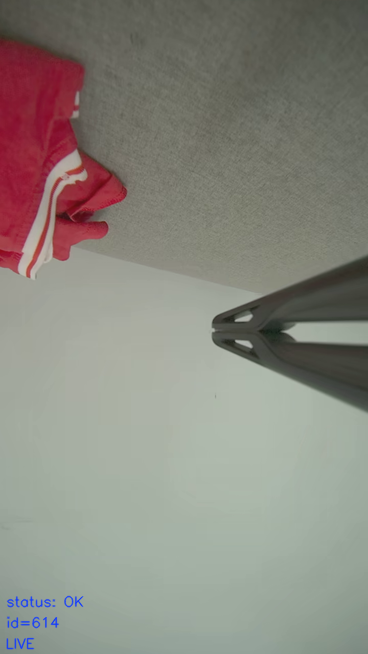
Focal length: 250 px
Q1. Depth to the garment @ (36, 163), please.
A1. around 12.1 cm

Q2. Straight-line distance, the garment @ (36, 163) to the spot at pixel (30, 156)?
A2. around 0.4 cm

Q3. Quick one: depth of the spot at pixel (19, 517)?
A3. around 42.5 cm

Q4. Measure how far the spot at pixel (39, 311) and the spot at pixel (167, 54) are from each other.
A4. around 44.6 cm

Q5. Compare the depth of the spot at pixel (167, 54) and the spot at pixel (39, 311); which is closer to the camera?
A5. the spot at pixel (167, 54)

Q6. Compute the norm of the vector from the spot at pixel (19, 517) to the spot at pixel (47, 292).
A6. around 40.3 cm

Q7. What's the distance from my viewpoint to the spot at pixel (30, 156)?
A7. around 11.7 cm

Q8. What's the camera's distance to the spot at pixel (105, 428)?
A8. around 48.0 cm

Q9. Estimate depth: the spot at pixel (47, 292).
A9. around 47.1 cm

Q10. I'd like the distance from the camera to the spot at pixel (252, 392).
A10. around 58.5 cm

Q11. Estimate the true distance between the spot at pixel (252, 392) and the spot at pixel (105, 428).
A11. around 32.9 cm

